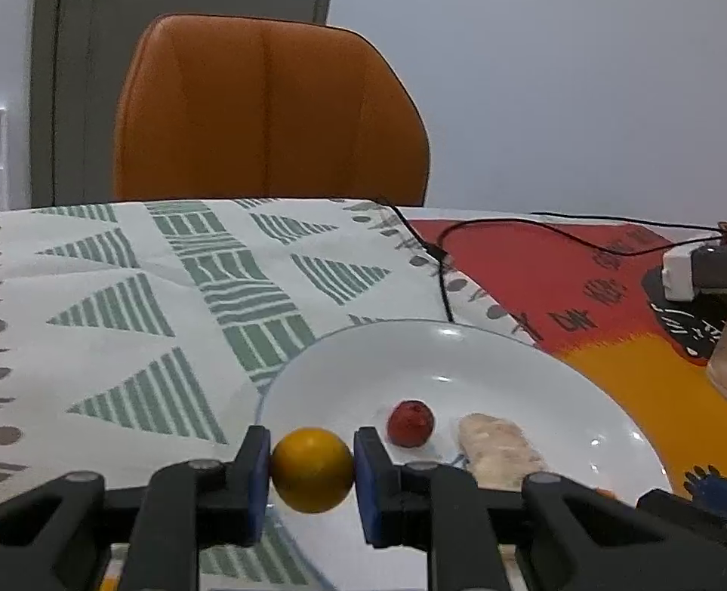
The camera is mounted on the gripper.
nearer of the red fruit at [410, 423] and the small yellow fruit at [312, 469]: small yellow fruit
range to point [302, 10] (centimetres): 157.6
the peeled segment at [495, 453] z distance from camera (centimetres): 26.8
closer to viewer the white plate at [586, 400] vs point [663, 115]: white plate at [586, 400]
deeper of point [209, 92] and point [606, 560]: point [209, 92]
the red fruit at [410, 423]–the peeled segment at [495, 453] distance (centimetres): 4.6
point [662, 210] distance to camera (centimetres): 80.1
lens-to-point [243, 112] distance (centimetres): 72.8
